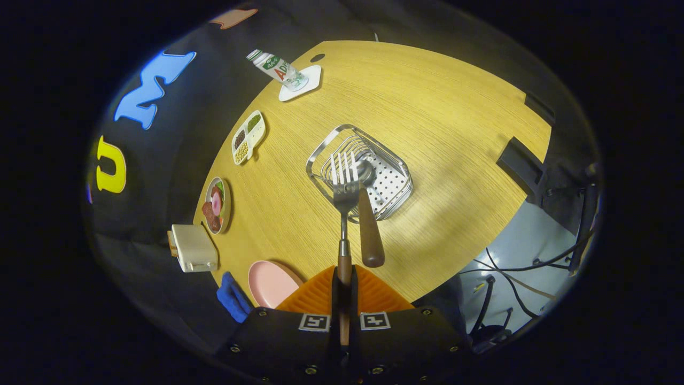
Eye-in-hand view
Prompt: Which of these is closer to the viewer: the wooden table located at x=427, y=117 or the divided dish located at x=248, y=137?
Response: the wooden table

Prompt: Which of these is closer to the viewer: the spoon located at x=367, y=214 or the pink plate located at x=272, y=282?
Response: the spoon

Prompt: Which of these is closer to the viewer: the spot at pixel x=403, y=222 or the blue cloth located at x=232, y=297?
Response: the spot at pixel x=403, y=222

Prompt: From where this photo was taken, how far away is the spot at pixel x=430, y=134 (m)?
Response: 0.219 m

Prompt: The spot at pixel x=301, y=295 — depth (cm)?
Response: 9.2 cm

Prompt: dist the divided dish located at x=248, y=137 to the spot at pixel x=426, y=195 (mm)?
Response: 496 mm

